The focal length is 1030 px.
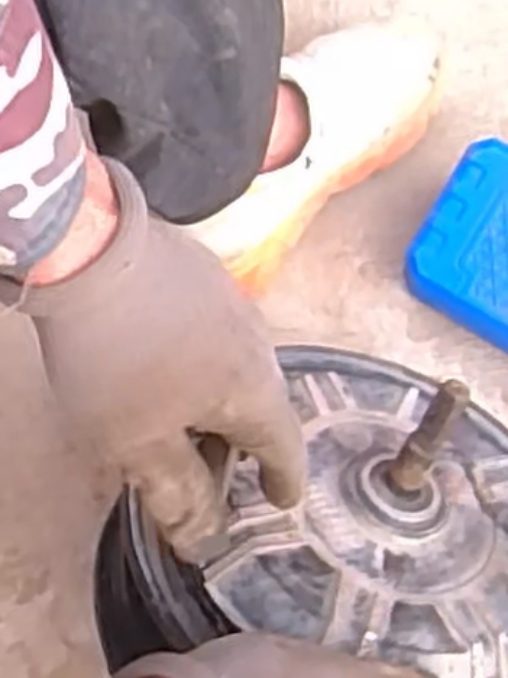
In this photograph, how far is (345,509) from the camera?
0.513m

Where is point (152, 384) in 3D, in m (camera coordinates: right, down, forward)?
(-0.035, 0.016, 0.375)

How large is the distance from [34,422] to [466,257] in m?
0.309

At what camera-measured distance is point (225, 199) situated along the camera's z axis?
632mm

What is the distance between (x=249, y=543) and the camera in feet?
1.585

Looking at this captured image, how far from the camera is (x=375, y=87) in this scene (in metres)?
0.725

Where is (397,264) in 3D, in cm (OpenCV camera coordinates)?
(10.4, -5.4, 73.8)

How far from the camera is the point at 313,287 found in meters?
0.732

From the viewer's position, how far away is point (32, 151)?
335mm

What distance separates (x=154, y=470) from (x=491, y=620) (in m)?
0.195

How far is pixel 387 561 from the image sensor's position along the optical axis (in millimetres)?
498

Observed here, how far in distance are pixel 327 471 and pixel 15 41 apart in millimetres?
281

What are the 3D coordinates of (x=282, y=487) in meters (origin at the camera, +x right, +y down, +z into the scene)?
(0.013, 0.064, 0.453)

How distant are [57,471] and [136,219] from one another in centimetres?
36.7

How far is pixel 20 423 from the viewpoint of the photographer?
718 mm

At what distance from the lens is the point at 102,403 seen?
37.9 cm

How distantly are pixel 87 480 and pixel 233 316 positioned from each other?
33.6 centimetres
